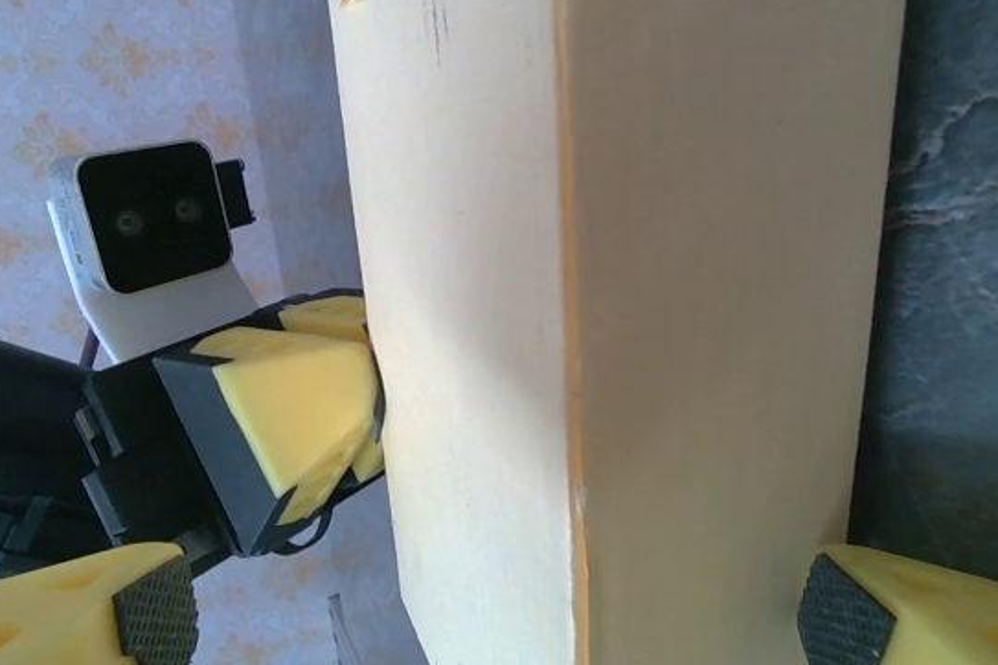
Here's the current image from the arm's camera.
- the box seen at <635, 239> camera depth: 7 centimeters
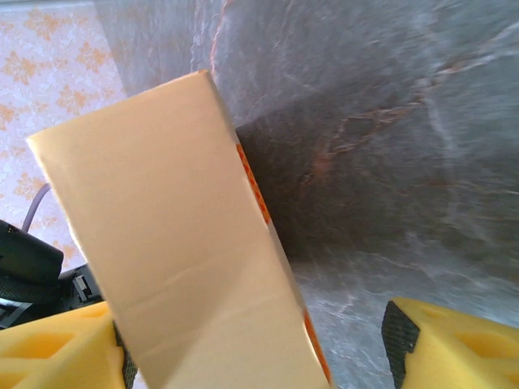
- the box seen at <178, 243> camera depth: 7 centimeters
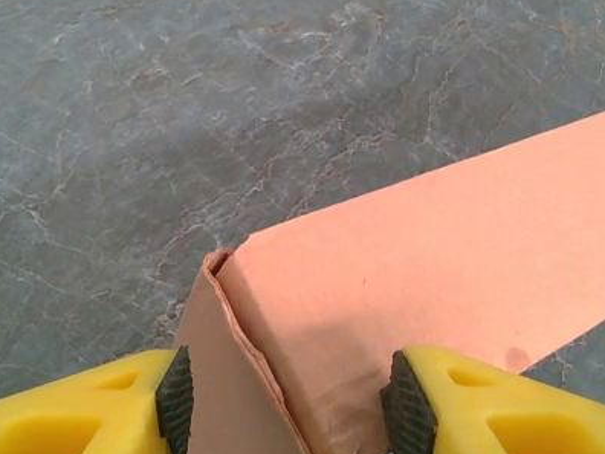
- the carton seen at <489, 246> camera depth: 12 centimeters
